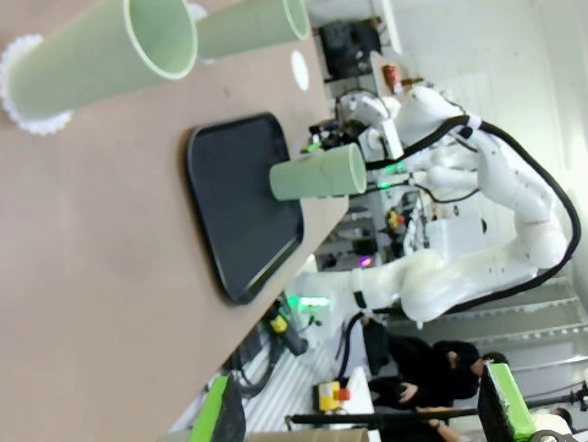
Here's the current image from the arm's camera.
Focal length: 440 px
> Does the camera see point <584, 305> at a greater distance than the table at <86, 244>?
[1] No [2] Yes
2
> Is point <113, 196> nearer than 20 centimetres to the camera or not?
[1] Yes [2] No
2
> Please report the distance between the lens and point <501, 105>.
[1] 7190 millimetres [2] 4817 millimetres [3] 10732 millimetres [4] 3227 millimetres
2
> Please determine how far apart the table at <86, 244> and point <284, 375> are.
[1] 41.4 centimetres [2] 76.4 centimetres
2
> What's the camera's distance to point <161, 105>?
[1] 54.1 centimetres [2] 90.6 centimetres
1
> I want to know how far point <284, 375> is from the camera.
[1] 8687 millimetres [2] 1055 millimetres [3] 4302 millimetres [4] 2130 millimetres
2
